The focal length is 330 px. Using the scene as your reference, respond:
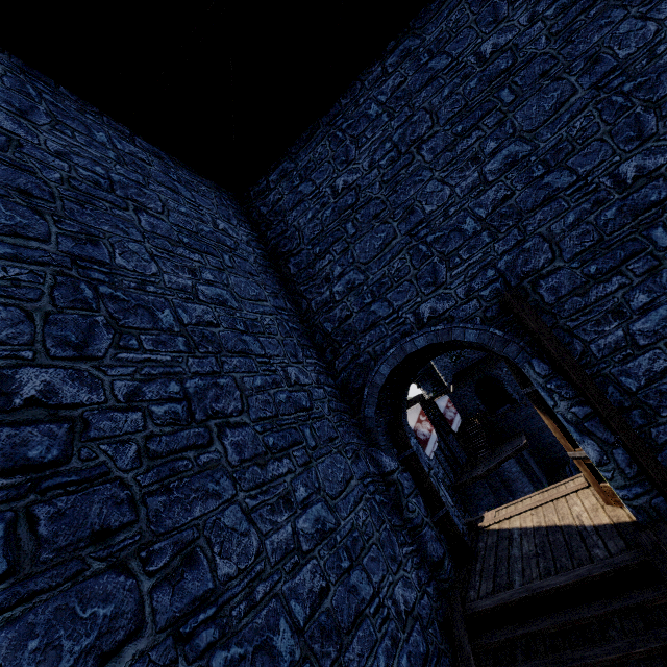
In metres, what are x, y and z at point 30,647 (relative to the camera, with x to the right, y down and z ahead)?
(-1.64, 1.71, 1.81)

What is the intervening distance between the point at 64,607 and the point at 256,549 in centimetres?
157

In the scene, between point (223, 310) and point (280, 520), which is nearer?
point (280, 520)

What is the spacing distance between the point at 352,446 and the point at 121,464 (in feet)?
12.7

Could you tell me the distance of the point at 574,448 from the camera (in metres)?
5.41

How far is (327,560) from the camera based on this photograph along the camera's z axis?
12.7ft

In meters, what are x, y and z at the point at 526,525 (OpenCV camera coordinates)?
(3.54, 3.52, 6.11)

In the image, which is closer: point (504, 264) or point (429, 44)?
point (504, 264)

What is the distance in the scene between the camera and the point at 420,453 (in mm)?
7637

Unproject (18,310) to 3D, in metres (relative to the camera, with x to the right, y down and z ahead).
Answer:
(-2.62, -0.19, 2.77)

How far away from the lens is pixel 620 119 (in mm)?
5066

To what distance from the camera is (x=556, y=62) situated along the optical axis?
5566 millimetres

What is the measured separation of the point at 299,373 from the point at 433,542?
364cm

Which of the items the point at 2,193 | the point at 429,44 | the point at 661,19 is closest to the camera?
the point at 2,193

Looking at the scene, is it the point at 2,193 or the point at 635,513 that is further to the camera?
the point at 635,513

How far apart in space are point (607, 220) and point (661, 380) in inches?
95.1

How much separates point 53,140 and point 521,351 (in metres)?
7.26

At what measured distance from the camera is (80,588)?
6.89 ft

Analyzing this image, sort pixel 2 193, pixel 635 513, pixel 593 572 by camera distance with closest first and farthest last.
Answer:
pixel 2 193, pixel 593 572, pixel 635 513

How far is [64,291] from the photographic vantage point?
3197 mm

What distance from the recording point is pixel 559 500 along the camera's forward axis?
639 cm

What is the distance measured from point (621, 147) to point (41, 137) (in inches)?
317

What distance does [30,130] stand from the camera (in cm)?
409
